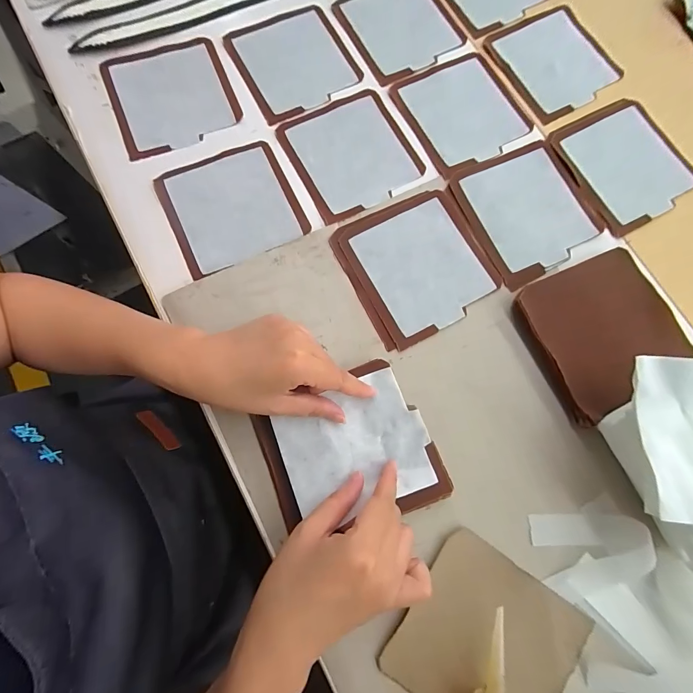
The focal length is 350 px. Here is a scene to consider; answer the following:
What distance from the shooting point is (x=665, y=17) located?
0.412 meters

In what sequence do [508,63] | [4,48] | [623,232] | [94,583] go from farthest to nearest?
[4,48], [508,63], [623,232], [94,583]

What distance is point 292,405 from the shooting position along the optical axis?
276mm

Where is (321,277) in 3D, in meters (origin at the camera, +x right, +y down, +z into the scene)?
(-0.024, -0.069, 0.348)

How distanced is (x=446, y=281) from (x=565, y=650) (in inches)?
12.81

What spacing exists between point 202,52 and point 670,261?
56.5 centimetres

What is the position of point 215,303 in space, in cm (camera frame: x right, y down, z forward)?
(-12.5, -4.1, 33.3)

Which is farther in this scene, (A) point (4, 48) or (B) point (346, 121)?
(A) point (4, 48)

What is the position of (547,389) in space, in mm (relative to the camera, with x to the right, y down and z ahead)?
(192, 41, 333)

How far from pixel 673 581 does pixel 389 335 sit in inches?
12.12

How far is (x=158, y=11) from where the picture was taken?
1.312ft

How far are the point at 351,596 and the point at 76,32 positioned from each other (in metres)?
0.608

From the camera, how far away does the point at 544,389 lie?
0.334 m

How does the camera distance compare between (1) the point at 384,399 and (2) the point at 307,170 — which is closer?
(1) the point at 384,399

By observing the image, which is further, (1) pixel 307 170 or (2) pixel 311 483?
(1) pixel 307 170

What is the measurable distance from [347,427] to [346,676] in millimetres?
189

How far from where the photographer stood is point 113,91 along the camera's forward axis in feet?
1.230

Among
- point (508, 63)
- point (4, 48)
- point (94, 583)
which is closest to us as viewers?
point (94, 583)

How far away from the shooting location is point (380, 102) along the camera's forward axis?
15.37 inches

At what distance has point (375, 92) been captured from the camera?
393mm

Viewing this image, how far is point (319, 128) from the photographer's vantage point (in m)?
0.385

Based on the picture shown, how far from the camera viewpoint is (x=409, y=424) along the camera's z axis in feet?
1.017

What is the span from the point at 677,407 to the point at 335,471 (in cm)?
26.3
